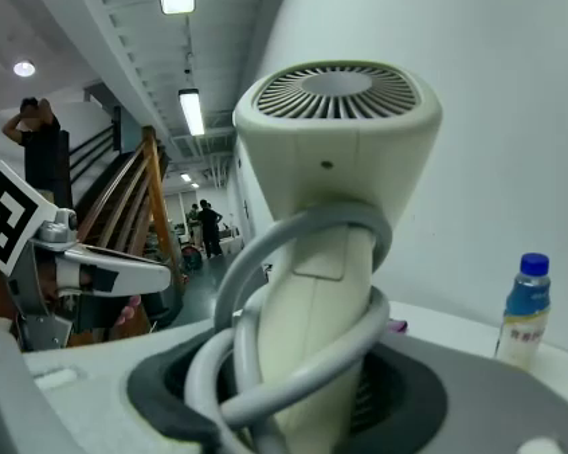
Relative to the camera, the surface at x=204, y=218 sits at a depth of 4.36 m.
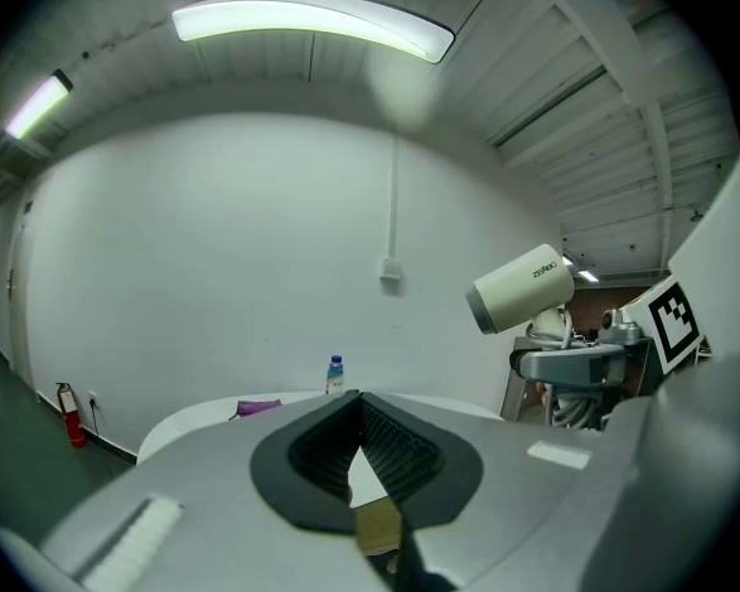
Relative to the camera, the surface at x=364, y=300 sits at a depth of 0.90 m.
